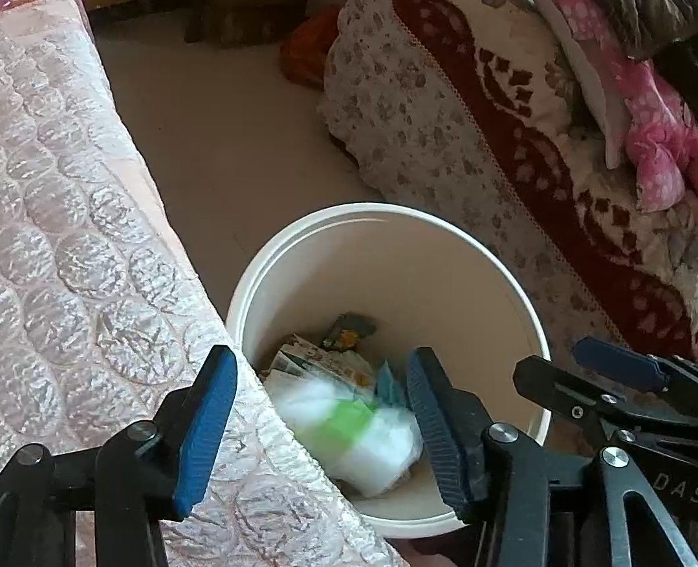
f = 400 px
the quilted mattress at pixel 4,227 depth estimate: 0.149m
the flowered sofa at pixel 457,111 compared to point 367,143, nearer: the flowered sofa at pixel 457,111
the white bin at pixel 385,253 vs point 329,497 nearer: point 329,497
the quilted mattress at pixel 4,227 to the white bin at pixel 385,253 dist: 0.314m
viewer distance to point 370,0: 0.602m
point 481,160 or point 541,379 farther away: point 481,160
